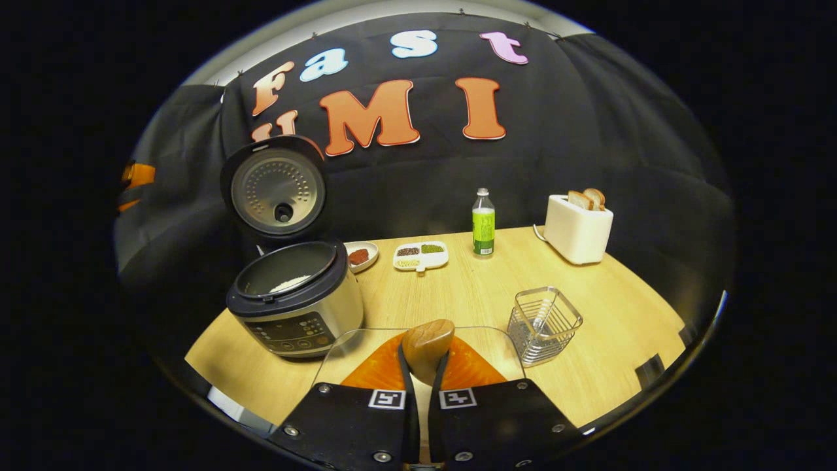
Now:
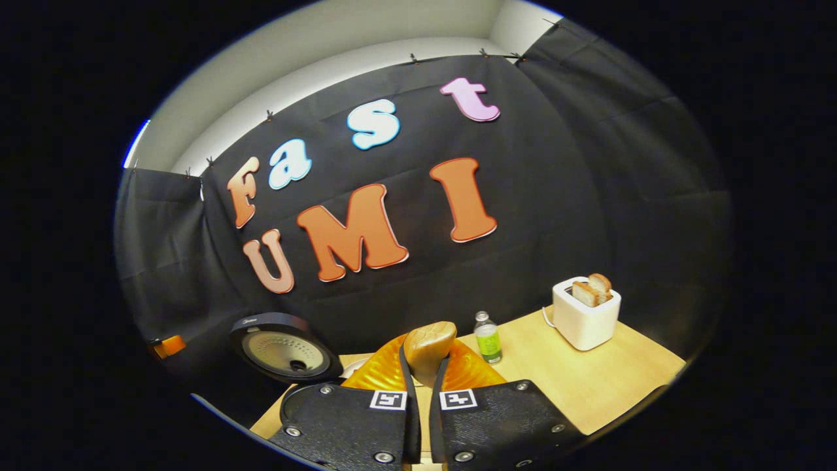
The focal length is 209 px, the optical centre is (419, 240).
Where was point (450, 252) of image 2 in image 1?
[458, 145]
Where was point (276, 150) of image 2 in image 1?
[315, 56]
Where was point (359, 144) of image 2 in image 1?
[397, 54]
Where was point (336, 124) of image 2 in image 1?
[379, 41]
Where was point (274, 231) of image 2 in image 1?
[293, 112]
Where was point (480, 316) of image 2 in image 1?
[480, 192]
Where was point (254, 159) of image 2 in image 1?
[289, 63]
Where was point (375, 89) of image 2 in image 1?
[421, 24]
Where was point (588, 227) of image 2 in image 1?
[586, 169]
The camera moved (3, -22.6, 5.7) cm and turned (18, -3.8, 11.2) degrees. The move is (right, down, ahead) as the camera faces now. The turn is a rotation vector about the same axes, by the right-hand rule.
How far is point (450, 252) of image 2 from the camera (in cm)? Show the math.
In image 1: (458, 145)
Lens distortion: too large to triangulate
Depth by eye ≈ 70.3 cm
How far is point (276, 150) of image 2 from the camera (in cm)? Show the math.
In image 1: (315, 56)
Lens distortion: too large to triangulate
Depth by eye ≈ 69.1 cm
